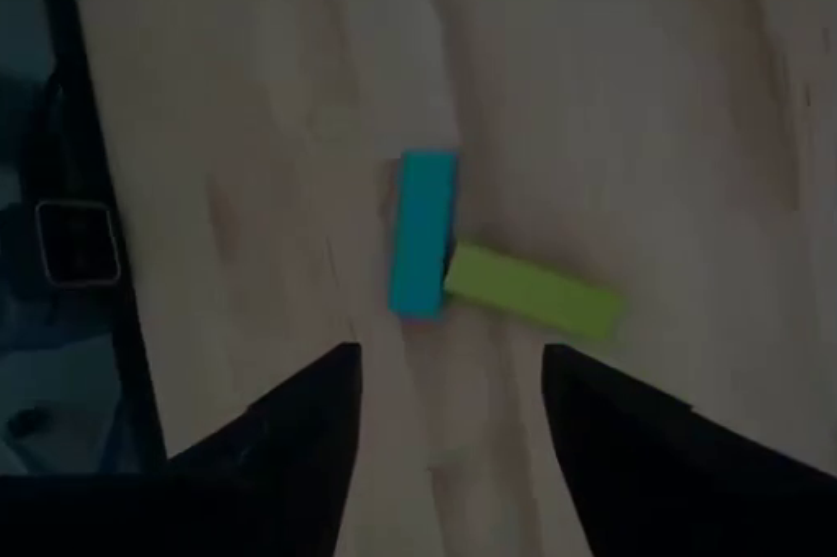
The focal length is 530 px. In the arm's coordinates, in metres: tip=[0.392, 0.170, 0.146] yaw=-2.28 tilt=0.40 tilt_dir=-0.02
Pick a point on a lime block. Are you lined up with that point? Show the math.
Lime block: pixel (533, 291)
Spot straight below the gripper: (506, 296)
Gap right in the image ≈ 0.012 m
Gap up in the image ≈ 0.003 m
Image right, in the arm's axes = (cos(yaw), sin(yaw)) = (cos(-2.28), sin(-2.28)) = (-0.651, -0.759)
Image up, in the arm's axes = (-sin(yaw), cos(yaw)) = (0.759, -0.651)
Move = gap right × image right + gap up × image up = 0.012 × (-0.651, -0.759) + 0.003 × (0.759, -0.651) = (-0.006, -0.011) m
Target = tip + move = (0.392, 0.170) + (-0.006, -0.011) = (0.386, 0.159) m
Length of the move = √((-0.006)² + (-0.011)²) = 0.013 m
Lined up (within 0.02 m)? 0.013 < 0.02, so yes
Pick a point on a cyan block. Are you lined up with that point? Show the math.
Cyan block: pixel (425, 234)
Spot straight below the gripper: (506, 296)
Gap right in the image ≈ -0.037 m
Gap up in the image ≈ 0.028 m
Image right, in the arm's axes = (cos(yaw), sin(yaw)) = (cos(-2.28), sin(-2.28)) = (-0.651, -0.759)
Image up, in the arm's axes = (-sin(yaw), cos(yaw)) = (0.759, -0.651)
Move = gap right × image right + gap up × image up = -0.037 × (-0.651, -0.759) + 0.028 × (0.759, -0.651) = (0.045, 0.010) m
Target = tip + move = (0.392, 0.170) + (0.045, 0.010) = (0.437, 0.180) m
Length of the move = √(0.045² + 0.010²) = 0.046 m
Lined up (within 0.02 m)? 0.046 ≥ 0.02, so no
